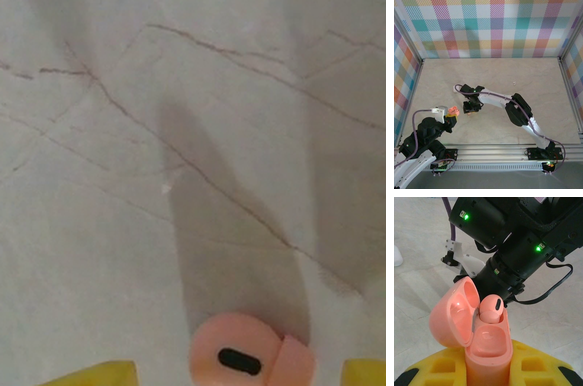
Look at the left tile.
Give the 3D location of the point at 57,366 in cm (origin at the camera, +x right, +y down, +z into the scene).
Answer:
(-3.0, 3.9, 13.1)

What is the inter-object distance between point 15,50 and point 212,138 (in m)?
0.04

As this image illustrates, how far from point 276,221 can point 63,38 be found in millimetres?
47

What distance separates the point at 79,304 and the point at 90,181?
29mm

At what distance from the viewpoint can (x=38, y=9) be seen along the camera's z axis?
97 mm

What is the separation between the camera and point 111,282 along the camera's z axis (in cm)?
11.5

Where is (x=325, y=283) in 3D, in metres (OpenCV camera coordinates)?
(0.022, 0.015, 0.095)

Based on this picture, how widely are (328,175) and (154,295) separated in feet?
0.14

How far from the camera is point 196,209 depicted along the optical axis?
0.10 meters

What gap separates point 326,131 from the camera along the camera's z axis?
85 mm

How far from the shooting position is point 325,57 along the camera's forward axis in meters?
0.08

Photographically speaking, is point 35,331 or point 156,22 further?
point 35,331

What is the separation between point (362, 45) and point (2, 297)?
95 millimetres

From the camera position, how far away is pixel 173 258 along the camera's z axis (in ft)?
0.35

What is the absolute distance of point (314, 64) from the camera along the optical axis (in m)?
0.08

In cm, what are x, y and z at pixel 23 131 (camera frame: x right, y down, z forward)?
(-3.1, -1.2, 10.9)

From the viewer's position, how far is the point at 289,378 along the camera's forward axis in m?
0.10

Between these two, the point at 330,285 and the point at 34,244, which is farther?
the point at 34,244

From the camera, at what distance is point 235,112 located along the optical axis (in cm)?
9.0

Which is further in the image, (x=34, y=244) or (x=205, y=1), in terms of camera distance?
(x=34, y=244)

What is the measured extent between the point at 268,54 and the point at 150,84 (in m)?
0.02
